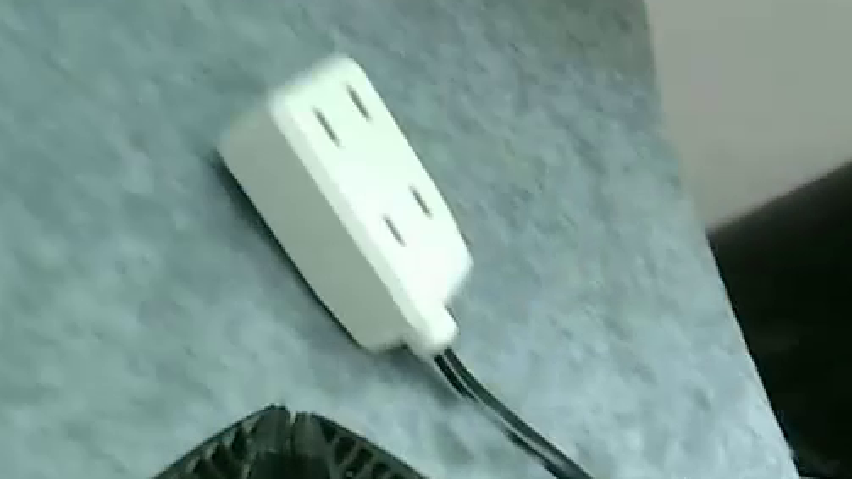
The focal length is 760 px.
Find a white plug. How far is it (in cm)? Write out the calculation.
Position in the image: (322, 156)
Endpoints: (276, 91), (446, 345)
Span in the image = √((446 − 276)² + (345 − 91)²) = 306 px
True span ≈ 6.0 cm
Depth = focal length × true span / span in the image = 760 × 6.0 / 306 = 14.9 cm
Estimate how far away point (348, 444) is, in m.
0.118
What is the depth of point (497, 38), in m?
0.241
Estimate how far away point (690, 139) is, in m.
0.616
